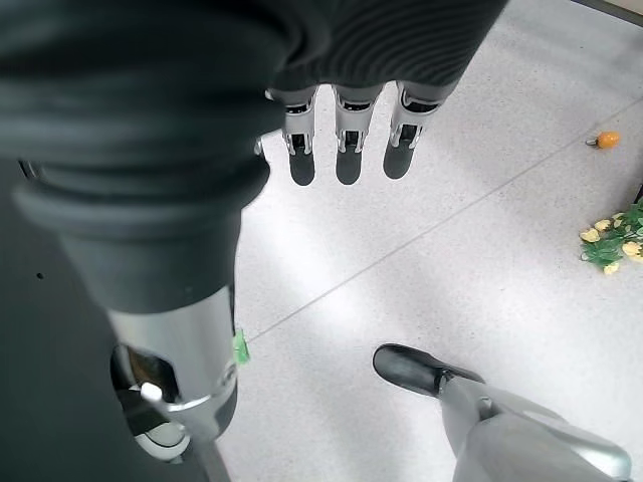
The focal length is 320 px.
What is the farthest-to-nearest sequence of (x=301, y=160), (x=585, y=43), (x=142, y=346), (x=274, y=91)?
(x=585, y=43)
(x=301, y=160)
(x=274, y=91)
(x=142, y=346)

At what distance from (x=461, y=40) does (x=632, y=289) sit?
26.44 inches

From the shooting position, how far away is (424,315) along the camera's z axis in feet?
1.830

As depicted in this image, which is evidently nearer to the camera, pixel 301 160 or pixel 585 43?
pixel 301 160

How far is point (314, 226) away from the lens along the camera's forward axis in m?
0.620

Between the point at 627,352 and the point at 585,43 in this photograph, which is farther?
the point at 585,43

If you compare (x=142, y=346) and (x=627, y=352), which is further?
(x=627, y=352)

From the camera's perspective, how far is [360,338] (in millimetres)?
564

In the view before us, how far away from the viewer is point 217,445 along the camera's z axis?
1.827 feet

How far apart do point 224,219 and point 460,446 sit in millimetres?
383

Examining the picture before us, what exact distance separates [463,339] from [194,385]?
0.558m

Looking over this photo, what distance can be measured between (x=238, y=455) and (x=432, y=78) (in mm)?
621

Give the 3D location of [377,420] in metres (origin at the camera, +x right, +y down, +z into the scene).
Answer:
(0.119, 0.274, 0.533)

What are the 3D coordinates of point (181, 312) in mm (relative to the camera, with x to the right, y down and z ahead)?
(-26, 12, 67)

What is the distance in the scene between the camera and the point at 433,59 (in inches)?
3.37

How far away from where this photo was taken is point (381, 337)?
559 millimetres

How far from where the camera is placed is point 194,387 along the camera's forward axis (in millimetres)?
81

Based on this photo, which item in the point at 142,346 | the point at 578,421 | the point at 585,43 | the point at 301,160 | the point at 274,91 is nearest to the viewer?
the point at 142,346

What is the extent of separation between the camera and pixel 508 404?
1.066ft

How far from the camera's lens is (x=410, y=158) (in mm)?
167

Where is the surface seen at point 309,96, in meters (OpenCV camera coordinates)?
(0.002, -0.066, 0.131)

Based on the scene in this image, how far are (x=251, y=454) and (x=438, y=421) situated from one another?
318 millimetres

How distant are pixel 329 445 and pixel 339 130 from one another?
53.1 cm
